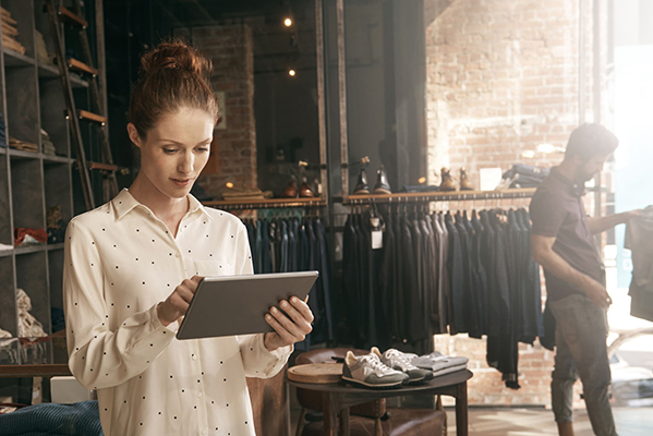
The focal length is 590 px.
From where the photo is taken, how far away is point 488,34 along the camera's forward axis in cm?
422

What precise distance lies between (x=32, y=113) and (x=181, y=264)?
3058 mm

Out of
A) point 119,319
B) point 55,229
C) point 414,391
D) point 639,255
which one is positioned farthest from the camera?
point 55,229

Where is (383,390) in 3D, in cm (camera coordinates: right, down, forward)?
(23, 71, 242)

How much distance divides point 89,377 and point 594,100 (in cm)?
361

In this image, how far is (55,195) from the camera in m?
4.25

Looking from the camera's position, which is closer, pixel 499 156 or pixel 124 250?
pixel 124 250

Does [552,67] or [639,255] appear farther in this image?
[552,67]

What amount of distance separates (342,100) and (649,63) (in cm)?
206

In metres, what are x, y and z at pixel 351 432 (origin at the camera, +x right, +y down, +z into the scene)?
(0.12, 1.05, 2.86)

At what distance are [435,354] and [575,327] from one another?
126cm

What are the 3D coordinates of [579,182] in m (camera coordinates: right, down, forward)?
(1.52, -0.21, 3.51)

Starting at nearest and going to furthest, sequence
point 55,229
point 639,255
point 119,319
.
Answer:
point 119,319 → point 639,255 → point 55,229

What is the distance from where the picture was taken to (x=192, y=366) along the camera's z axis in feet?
4.13

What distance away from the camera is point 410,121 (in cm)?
450

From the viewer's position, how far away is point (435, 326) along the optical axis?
13.1 feet

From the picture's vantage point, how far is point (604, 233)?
351 centimetres

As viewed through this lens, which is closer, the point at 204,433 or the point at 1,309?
the point at 204,433

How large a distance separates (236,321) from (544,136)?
354 centimetres

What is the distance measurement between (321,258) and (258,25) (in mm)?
1986

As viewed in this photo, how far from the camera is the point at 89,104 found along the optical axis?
461 centimetres

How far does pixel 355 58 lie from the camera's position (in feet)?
15.0

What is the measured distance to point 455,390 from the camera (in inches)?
99.8
